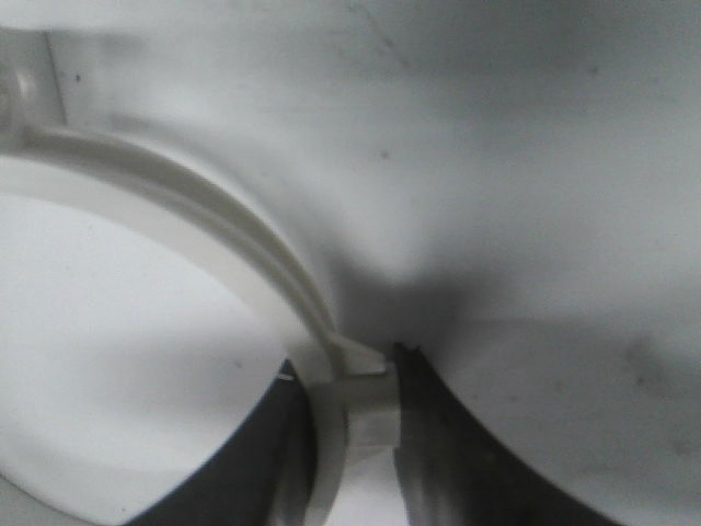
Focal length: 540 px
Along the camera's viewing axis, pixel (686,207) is 11 cm out.
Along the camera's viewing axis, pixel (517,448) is 13 cm out.
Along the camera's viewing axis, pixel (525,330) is 12 cm out.
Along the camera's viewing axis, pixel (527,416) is 12 cm out.
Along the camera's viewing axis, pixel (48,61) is 11 cm out.
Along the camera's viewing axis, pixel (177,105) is 11 cm out.
